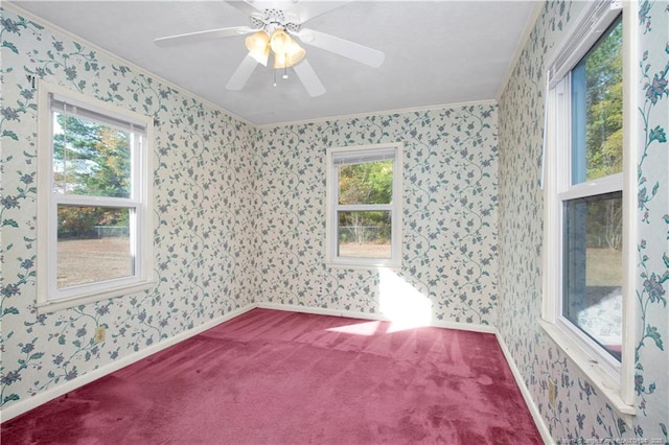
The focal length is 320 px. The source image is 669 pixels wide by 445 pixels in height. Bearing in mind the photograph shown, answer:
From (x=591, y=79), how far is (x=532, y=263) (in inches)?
43.6

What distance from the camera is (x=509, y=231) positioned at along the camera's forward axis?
2.83m

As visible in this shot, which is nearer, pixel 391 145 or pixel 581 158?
pixel 581 158

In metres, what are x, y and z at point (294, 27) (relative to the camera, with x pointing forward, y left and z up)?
(1.63, 0.20, 0.98)

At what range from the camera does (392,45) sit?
2.39m

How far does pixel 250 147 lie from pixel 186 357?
2661mm

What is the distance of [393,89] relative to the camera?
10.4 feet

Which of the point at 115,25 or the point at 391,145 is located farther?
the point at 391,145

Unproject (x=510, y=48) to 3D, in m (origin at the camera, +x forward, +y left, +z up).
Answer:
(2.44, -1.33, 1.31)

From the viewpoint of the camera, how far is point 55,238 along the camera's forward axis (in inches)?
88.7

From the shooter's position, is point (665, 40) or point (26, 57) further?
point (26, 57)

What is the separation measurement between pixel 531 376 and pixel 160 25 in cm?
335

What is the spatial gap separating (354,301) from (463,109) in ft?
8.38

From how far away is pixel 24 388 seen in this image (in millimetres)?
2037

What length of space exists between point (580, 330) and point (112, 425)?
2.59 meters

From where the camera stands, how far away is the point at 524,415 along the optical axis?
2.00 metres

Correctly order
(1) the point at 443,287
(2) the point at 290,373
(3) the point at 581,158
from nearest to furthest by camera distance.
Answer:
(3) the point at 581,158
(2) the point at 290,373
(1) the point at 443,287

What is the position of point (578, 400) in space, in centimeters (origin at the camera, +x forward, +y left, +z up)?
(138, -104, -76)

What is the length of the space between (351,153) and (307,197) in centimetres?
80

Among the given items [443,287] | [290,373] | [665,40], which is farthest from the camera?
[443,287]

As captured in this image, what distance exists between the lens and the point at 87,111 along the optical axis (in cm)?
243

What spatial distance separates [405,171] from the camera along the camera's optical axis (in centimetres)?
379

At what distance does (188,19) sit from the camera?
2105 millimetres
